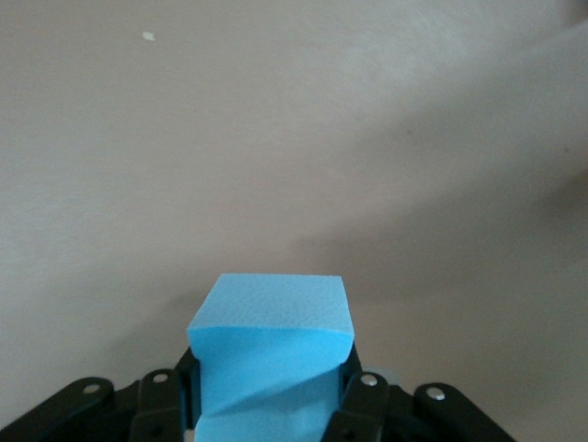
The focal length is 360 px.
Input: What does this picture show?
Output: A black robot gripper is holding a light blue block in front of a plain greyish surface.
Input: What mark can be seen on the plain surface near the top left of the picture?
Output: A small white spot
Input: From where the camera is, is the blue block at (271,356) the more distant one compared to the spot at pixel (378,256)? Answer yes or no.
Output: No
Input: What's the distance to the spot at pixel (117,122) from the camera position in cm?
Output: 23.9
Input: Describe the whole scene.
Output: A light blue block sits between the black fingers of a gripper at the bottom of the view. Behind it is a plain grey-beige surface with soft shadows, a small white spot and a few tiny dark specks. The rest of the view is mostly empty.
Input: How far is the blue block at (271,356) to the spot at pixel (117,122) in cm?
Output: 19.2
